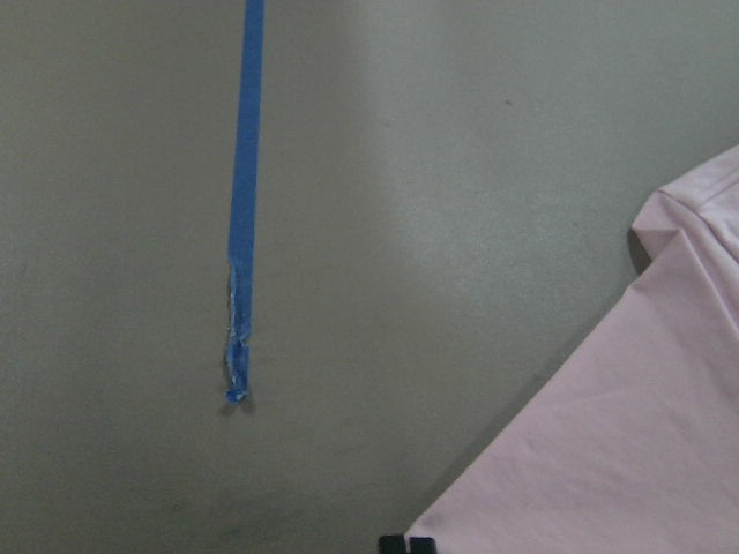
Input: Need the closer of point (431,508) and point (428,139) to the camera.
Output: point (431,508)
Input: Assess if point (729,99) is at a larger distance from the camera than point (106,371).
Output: Yes.
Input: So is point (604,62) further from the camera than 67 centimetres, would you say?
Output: No.
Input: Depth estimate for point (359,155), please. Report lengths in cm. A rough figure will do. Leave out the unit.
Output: 23
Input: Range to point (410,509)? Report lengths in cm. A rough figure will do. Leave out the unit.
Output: 17
